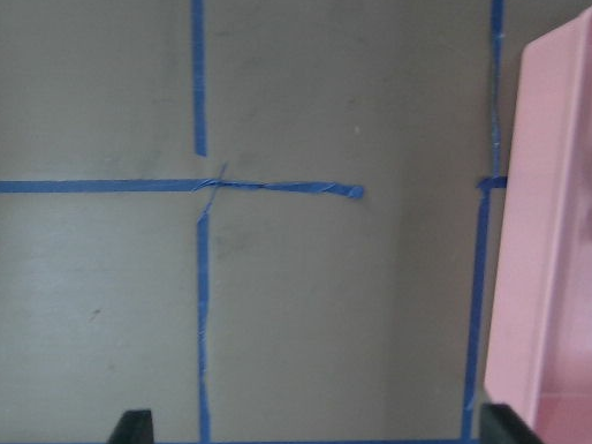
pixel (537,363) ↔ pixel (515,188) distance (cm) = 13.7
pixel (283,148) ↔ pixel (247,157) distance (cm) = 3.1
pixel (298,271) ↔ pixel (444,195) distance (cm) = 13.7
